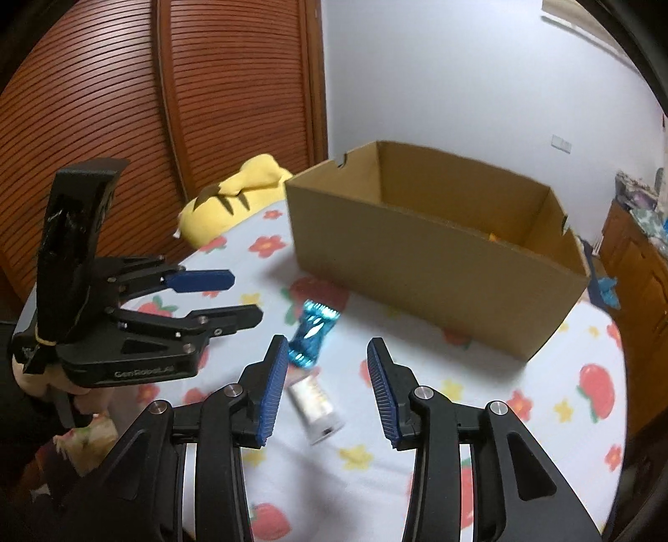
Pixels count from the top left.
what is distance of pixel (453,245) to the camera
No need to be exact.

19 cm, roughly.

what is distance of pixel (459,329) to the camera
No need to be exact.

24 cm, roughly.

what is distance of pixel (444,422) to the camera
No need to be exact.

6 cm, roughly.

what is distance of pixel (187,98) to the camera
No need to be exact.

59 cm, roughly.

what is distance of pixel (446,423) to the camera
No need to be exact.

6 cm, roughly.

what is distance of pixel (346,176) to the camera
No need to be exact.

35 cm, roughly.

